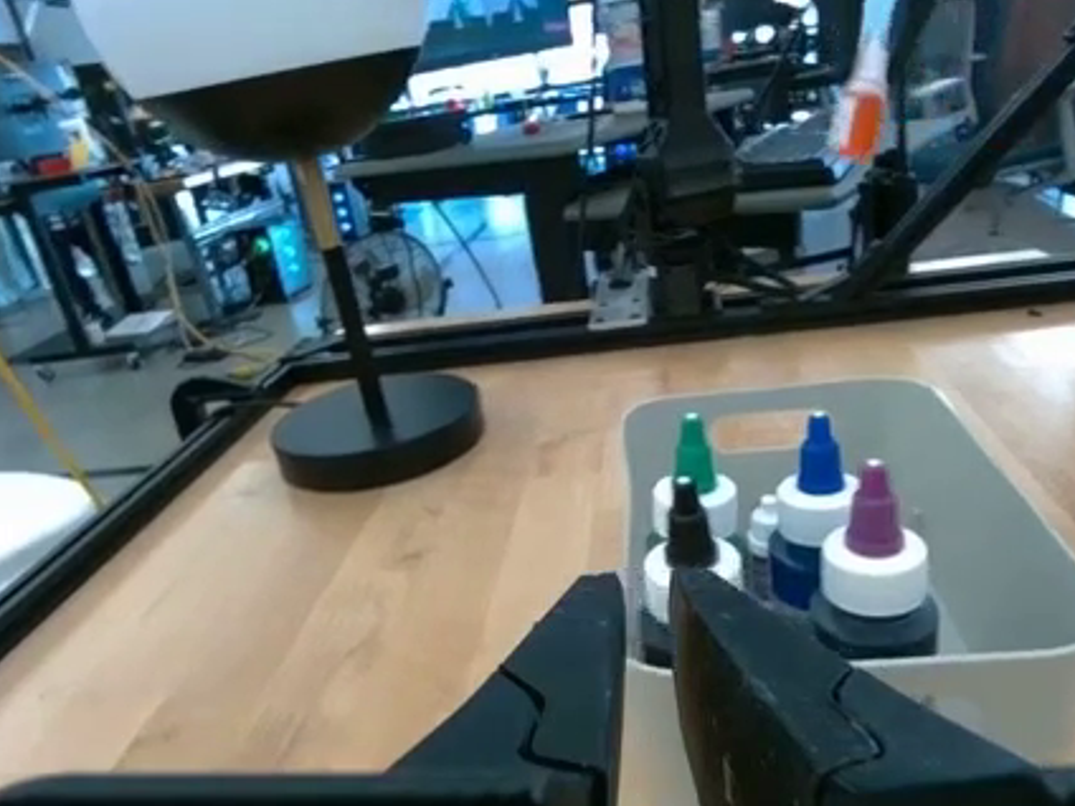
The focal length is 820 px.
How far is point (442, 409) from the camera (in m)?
0.593
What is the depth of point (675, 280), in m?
0.726
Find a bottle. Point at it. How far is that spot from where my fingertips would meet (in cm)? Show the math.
Where the fingertips would meet: at (637, 590), depth ≈ 11.0 cm
Bottle: at (873, 614), depth ≈ 22.5 cm
Forward = object depth − fingertip depth = 22.5 − 11.0 = 11.5 cm
Right of the fingertips ≈ 7.6 cm
Down from the fingertips ≈ 2.7 cm
Straight-line distance = √(forward² + right² + down²) = √(11.5² + 7.6² + 2.7²) = 14.0 cm
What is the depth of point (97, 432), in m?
3.228
